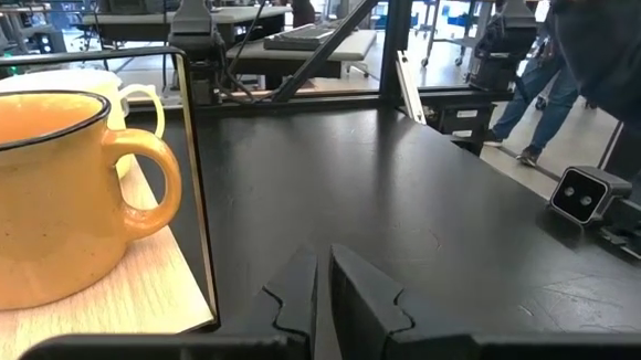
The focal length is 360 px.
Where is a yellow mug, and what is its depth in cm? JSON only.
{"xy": [38, 224], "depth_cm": 17.8}
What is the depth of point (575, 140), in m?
2.456
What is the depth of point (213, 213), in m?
0.360
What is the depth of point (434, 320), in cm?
6.1
